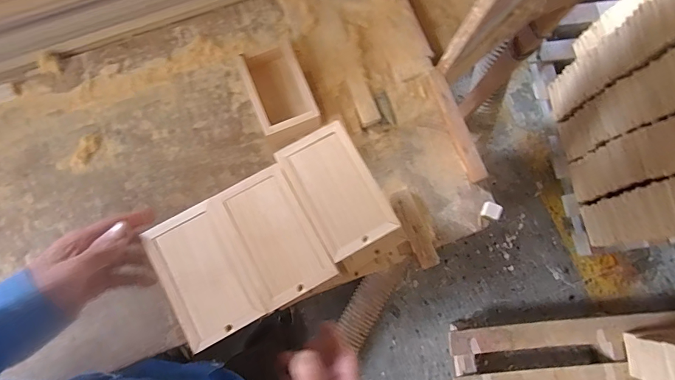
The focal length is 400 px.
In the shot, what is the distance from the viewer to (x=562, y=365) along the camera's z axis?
1.147 meters

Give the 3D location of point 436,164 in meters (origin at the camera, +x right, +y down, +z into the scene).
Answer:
(0.137, -0.036, 0.545)

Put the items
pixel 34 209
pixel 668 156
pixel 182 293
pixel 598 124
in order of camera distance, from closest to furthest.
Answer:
pixel 182 293 → pixel 34 209 → pixel 668 156 → pixel 598 124

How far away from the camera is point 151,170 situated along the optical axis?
55.0 centimetres

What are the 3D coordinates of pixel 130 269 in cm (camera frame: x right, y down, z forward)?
(-24.2, 9.3, 46.3)

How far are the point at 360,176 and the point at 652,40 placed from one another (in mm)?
888

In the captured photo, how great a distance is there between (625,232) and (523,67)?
64.5 cm

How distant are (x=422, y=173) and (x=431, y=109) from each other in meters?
0.092

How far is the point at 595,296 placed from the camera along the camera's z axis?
1.238 m

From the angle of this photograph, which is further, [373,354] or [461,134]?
[373,354]

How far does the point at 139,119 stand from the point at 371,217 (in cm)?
38.1

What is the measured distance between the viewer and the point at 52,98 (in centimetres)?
56.3

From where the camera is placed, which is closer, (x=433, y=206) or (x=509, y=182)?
(x=433, y=206)

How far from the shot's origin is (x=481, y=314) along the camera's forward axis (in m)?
1.276

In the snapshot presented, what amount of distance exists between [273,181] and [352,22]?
30.4 centimetres

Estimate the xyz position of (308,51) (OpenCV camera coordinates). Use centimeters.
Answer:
(-4.1, -19.3, 55.3)

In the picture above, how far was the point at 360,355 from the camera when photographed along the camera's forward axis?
128.7 cm

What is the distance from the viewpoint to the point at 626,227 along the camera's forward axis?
1035 mm

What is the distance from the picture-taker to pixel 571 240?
1.265 m

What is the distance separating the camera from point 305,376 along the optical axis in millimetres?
358

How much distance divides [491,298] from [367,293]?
0.409 meters

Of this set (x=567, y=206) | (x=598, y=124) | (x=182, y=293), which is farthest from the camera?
(x=567, y=206)

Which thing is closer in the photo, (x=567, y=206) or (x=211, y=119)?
(x=211, y=119)
